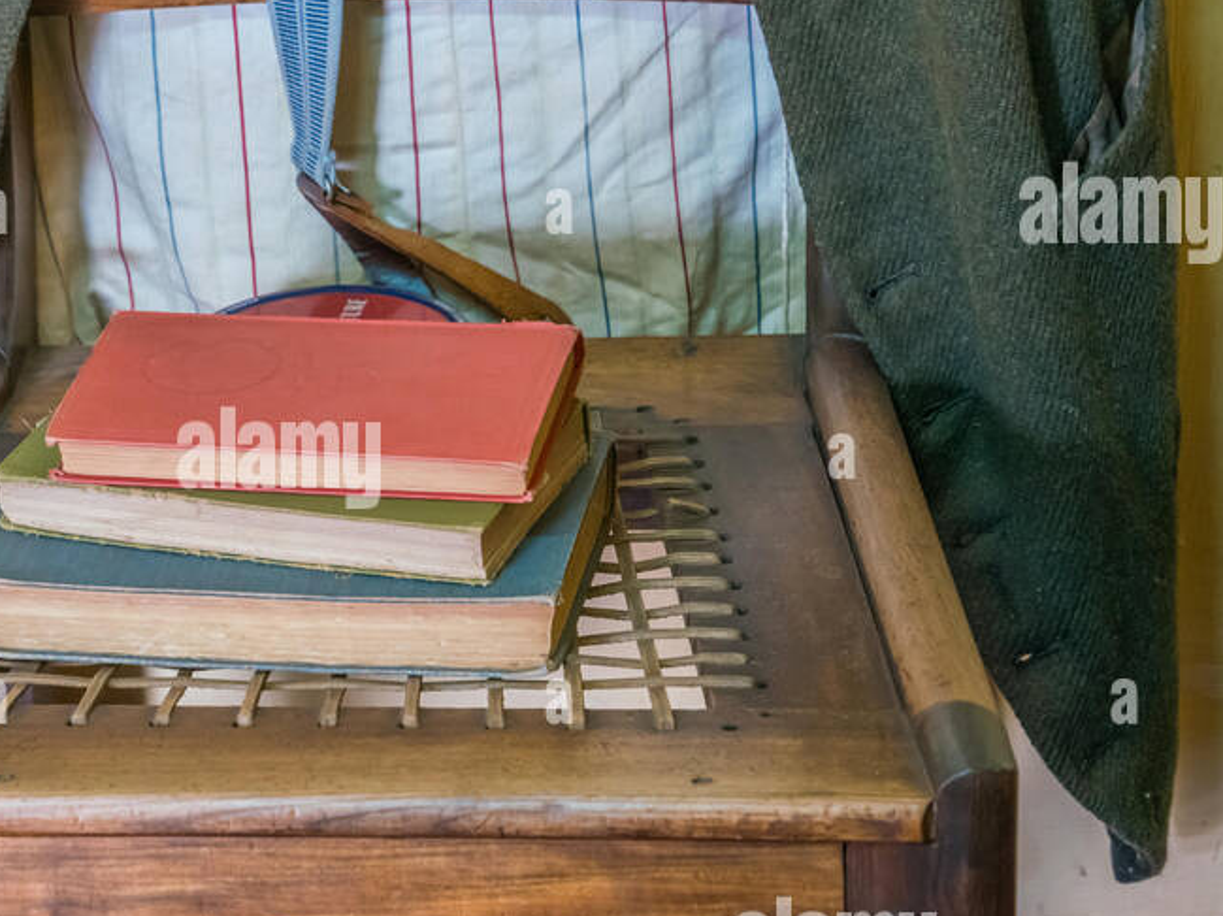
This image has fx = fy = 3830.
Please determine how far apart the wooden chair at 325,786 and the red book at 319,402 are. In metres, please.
0.16
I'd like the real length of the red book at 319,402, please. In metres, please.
0.19
